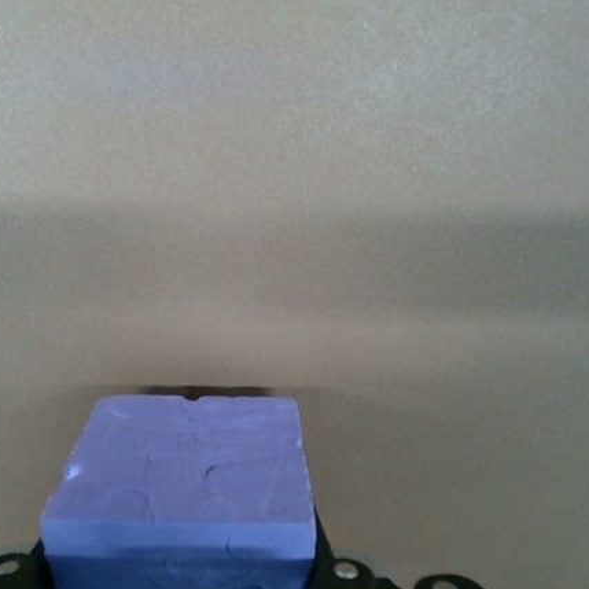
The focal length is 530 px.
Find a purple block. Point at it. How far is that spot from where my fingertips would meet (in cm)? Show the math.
Where the fingertips would meet: pixel (191, 535), depth: about 16.4 cm
Purple block: pixel (180, 523), depth: about 10.7 cm
Ahead = object depth - fingertip depth = 10.7 - 16.4 = -5.7 cm
Right of the fingertips: about 0.1 cm
Down from the fingertips: about -2.4 cm
Straight-line distance = sqrt(ahead^2 + right^2 + down^2) = sqrt((-5.7)^2 + 0.1^2 + (-2.4)^2) = 6.2 cm
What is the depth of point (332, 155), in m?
0.154
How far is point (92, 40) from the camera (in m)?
0.144
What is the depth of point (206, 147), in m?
0.153
